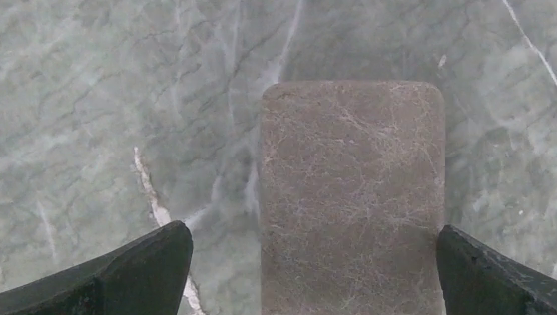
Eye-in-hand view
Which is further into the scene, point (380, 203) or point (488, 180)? That's point (488, 180).
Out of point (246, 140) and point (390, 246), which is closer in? The closer one is point (390, 246).
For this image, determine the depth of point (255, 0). Roughly 19.0 centimetres from the viewpoint.
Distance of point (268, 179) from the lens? That's 15.5 centimetres.
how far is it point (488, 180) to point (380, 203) It comes to 6.0 centimetres.
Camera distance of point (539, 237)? 17.1 centimetres or so.
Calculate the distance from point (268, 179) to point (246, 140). About 4.1 centimetres, straight-line.
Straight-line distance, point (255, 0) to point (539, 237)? Approximately 15.9 centimetres.
